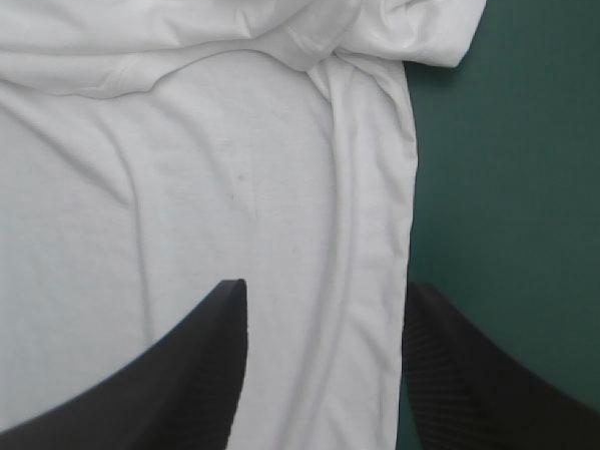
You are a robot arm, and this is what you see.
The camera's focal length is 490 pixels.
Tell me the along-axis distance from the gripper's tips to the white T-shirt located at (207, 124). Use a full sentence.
The remaining forward travel before the fingers are even with the white T-shirt located at (207, 124) is 0.232 m.

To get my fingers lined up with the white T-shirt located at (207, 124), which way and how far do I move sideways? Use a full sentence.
Measured sideways from the fingers, the position of the white T-shirt located at (207, 124) is 0.079 m left.

